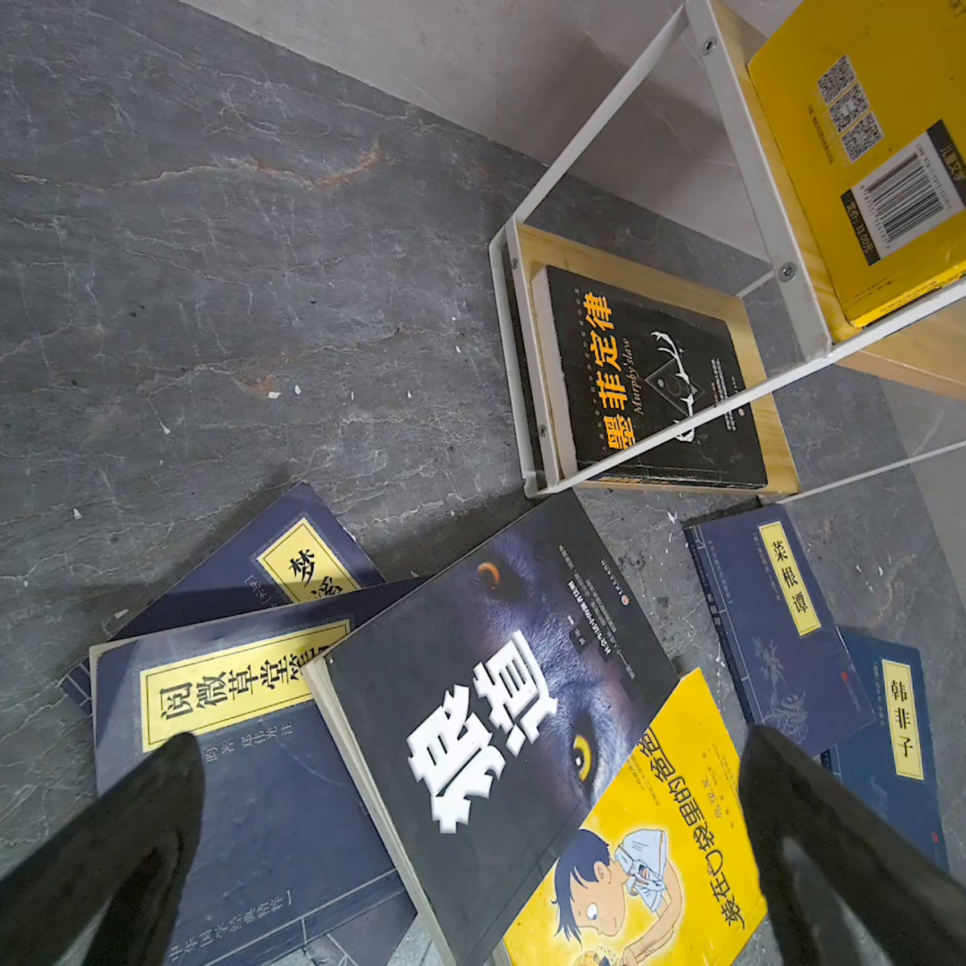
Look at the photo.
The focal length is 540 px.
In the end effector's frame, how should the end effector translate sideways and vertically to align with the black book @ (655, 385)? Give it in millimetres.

right by 143 mm, down by 50 mm

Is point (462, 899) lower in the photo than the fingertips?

yes

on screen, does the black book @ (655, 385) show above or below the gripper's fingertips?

above

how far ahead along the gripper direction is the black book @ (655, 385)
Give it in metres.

approximately 0.330 m

